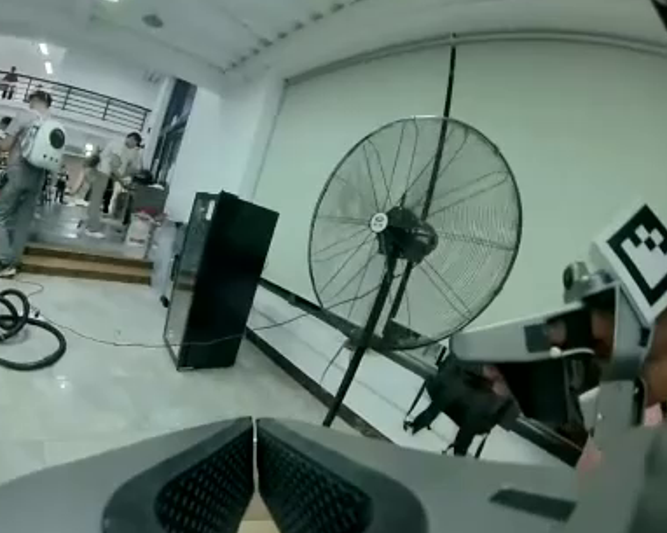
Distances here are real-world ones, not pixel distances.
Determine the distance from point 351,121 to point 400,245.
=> That's roughly 156 cm.
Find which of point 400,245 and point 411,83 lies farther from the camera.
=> Point 411,83 sits farther back.
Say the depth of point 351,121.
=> Somewhere near 205 cm.
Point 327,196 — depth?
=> Estimated at 112 cm.
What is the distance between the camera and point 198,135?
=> Looks like 343 cm.
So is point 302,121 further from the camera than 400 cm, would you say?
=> No.
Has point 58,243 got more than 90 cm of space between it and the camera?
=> Yes.
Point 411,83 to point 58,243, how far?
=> I'd say 368 cm.
